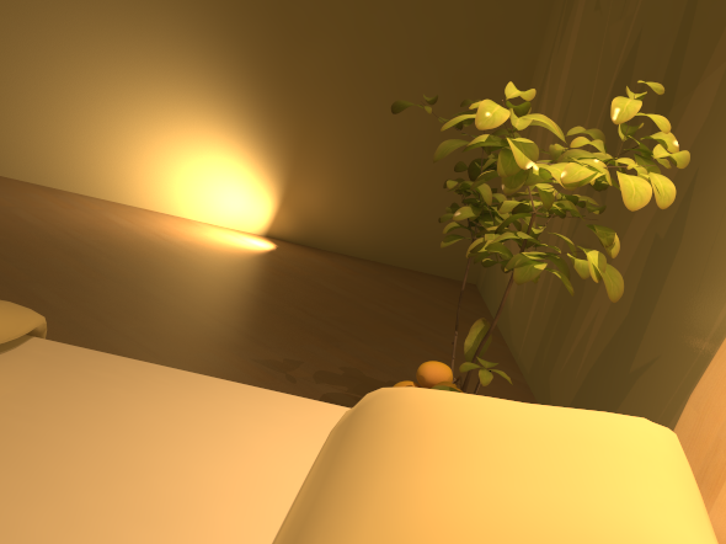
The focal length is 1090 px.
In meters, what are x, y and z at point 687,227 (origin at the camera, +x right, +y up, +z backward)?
(0.68, 0.09, -2.35)

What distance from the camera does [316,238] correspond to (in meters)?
4.45

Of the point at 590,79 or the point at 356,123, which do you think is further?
the point at 356,123

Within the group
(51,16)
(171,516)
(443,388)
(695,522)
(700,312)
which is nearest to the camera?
(695,522)

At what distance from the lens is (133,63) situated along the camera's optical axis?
426cm

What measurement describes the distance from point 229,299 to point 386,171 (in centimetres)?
120

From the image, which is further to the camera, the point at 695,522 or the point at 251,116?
the point at 251,116

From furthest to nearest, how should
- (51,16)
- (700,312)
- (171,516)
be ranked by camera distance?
(51,16)
(700,312)
(171,516)

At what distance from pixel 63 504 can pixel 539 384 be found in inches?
87.6

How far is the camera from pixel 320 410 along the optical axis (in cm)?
159

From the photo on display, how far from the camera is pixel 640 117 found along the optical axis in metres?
2.84

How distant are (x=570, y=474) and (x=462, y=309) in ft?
9.66

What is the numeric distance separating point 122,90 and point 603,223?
216 centimetres

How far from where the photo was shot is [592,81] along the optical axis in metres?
3.40

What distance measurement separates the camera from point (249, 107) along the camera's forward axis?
4315mm

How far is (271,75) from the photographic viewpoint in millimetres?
4287

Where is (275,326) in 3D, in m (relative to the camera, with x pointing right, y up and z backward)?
(-0.26, -0.16, -3.27)

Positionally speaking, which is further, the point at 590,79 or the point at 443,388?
the point at 590,79

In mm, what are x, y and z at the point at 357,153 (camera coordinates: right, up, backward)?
(-24, 475, -4372)

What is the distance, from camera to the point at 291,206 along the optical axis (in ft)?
14.5

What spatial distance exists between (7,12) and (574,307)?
2542mm

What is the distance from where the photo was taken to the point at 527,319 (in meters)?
3.52

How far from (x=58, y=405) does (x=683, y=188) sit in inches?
60.7
